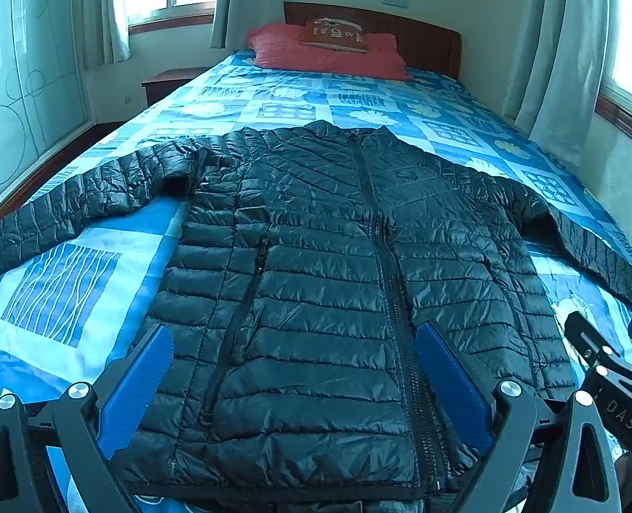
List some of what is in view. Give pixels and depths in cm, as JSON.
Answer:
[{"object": "red pillow", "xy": [327, 54], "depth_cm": 125.8}, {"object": "puffy black jacket", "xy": [317, 287], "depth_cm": 30.6}, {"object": "bed", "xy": [61, 287], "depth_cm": 26.9}]

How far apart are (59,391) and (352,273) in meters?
0.334

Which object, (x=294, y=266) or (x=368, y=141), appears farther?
(x=368, y=141)

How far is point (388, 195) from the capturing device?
466mm

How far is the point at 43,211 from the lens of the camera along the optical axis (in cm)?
33.5

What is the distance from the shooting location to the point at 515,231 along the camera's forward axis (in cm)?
43.0

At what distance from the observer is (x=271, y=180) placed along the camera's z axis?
1.443 ft

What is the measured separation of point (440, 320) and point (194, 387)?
243mm

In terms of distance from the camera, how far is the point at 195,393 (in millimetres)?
206

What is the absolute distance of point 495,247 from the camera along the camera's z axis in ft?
1.332

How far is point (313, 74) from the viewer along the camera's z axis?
1.198 metres

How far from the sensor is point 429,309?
30.5 centimetres

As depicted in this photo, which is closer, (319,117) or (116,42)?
(319,117)

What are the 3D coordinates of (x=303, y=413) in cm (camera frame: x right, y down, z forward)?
(-0.7, 11.0, 18.9)

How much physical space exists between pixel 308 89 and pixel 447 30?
52.09 inches

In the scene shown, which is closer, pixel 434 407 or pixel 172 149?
pixel 434 407

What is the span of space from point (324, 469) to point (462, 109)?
4.443 ft

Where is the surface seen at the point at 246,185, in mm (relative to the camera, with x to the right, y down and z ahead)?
(-99, -101, 413)
